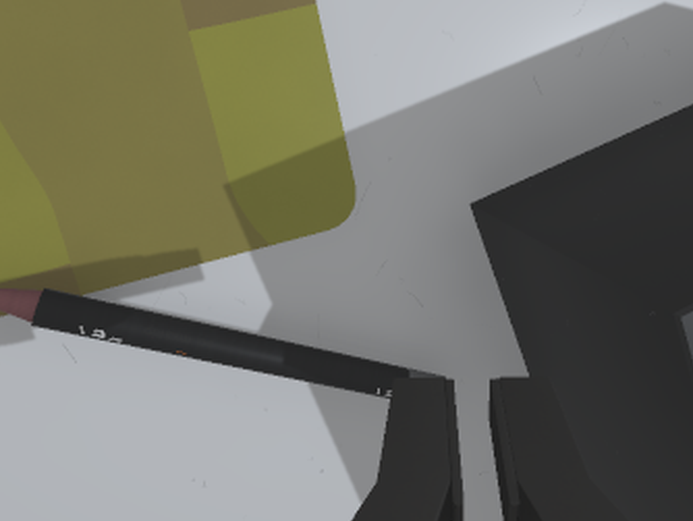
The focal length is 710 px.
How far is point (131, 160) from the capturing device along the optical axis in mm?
190

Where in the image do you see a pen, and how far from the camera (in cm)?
(191,339), 19.7 cm

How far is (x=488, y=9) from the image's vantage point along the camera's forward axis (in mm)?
198

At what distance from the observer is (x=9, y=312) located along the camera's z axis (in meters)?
0.188

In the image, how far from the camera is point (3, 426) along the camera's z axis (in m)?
0.205

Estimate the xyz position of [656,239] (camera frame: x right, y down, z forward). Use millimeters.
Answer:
(66, -5, 146)

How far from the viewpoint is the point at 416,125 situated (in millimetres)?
204

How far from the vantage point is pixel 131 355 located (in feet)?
0.676

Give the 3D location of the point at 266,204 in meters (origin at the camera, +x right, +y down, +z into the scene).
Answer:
(-0.022, -0.016, 0.200)

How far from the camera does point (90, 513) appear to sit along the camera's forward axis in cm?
21.7

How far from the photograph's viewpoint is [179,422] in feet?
0.703
